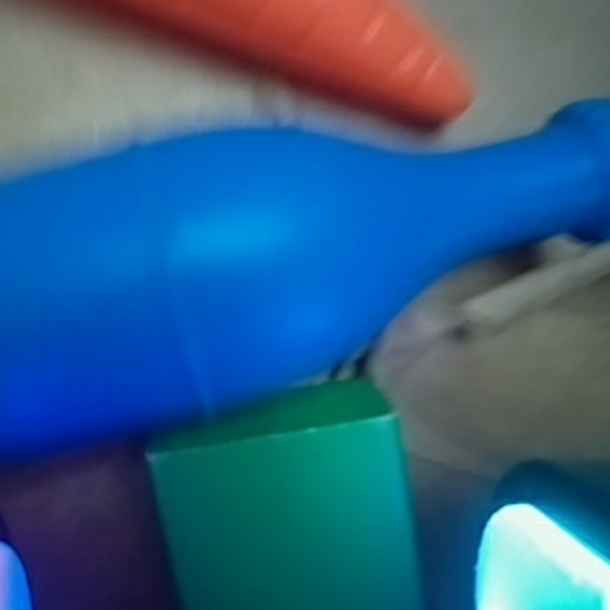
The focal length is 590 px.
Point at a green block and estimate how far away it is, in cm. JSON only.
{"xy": [282, 497], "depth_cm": 6.7}
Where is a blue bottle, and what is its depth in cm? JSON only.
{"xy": [139, 289], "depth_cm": 5.6}
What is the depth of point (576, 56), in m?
0.09
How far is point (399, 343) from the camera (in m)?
0.08
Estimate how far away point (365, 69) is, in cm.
7.5
